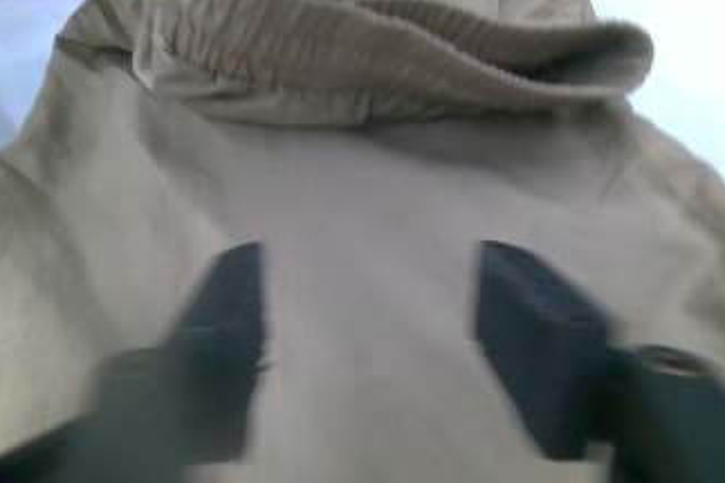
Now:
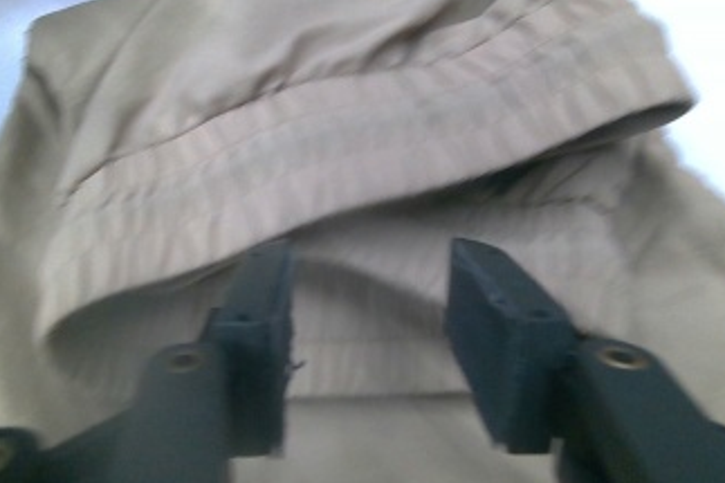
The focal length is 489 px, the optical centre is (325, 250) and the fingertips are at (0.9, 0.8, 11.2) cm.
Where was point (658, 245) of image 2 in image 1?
[620, 179]
